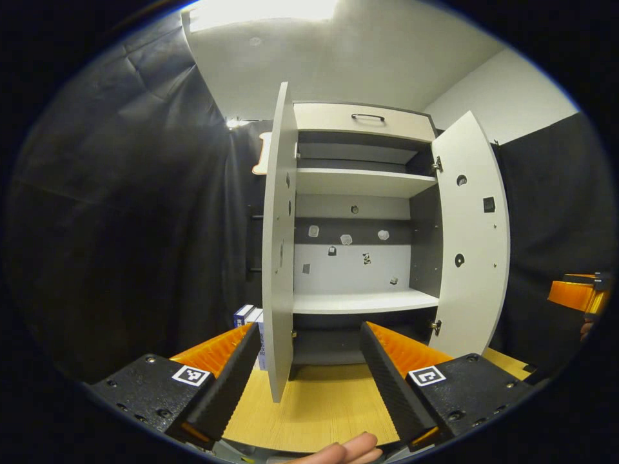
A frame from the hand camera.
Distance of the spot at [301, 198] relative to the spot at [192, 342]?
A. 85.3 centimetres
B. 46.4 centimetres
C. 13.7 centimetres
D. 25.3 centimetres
A. 85.3 centimetres
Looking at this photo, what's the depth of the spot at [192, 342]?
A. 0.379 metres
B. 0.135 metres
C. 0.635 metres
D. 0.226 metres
C. 0.635 metres
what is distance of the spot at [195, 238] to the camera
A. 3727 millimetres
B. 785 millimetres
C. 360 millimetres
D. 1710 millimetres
B. 785 millimetres
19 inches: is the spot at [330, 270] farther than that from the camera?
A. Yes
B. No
A. Yes
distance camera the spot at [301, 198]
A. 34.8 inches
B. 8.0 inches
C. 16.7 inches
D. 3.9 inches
A. 34.8 inches
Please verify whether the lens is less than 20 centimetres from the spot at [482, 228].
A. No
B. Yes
A. No
